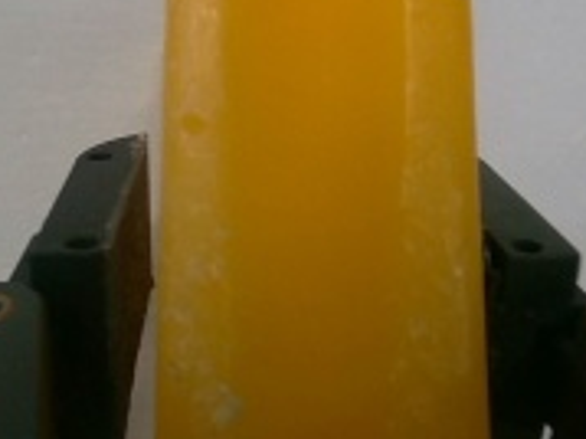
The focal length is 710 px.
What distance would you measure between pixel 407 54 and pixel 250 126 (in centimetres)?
1.4

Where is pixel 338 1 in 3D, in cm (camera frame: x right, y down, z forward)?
(0.4, -1.8, 5.9)

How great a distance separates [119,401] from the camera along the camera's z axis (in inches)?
3.17

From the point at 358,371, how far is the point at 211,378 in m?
0.011

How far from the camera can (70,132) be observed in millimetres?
127

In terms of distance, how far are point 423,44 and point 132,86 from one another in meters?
0.082

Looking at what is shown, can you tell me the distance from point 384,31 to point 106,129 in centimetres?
8.0

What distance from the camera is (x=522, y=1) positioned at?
14.5 centimetres

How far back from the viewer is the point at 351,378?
0.055 meters

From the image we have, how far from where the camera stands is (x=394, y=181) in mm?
58

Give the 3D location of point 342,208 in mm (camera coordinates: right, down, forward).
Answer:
(4, -1, 57)

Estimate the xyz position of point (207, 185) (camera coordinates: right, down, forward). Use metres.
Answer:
(-0.007, -0.003, 0.056)

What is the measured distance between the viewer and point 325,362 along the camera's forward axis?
0.055 m

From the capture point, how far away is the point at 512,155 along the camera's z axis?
14.0 cm

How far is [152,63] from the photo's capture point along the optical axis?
131mm

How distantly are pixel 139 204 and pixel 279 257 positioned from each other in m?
0.042

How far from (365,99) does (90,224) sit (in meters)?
0.038

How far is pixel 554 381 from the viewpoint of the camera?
0.082 m
